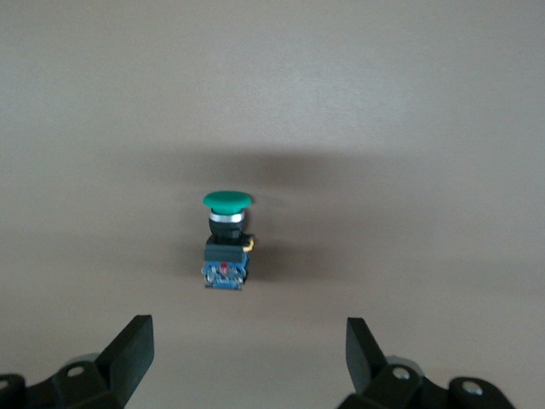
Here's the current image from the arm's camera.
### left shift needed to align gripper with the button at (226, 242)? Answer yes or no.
Yes

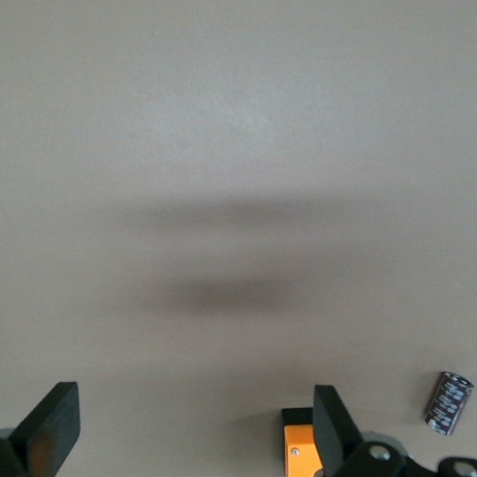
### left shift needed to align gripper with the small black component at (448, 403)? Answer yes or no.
No

